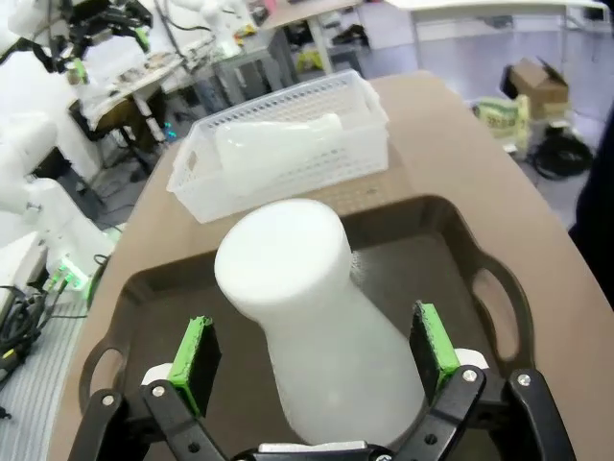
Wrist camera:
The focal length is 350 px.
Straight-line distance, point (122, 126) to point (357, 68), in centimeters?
around 200.0 cm

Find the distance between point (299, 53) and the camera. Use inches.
around 141.9 in

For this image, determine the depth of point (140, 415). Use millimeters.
around 84 mm

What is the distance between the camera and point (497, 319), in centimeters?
around 24.8 cm

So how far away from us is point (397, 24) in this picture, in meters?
around 4.084 m

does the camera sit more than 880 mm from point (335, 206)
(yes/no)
no

